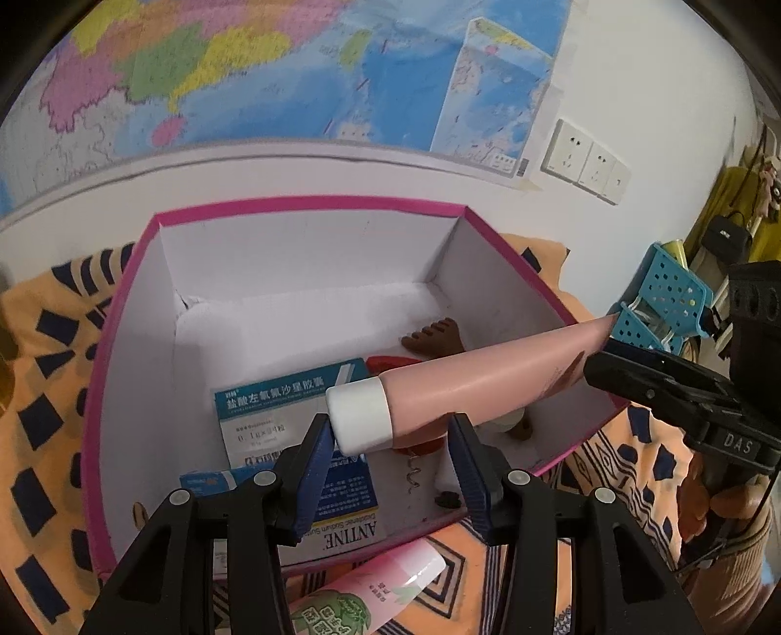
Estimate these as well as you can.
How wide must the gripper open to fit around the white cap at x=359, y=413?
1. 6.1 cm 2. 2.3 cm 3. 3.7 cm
2
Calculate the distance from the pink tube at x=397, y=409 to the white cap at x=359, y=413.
1.5 cm
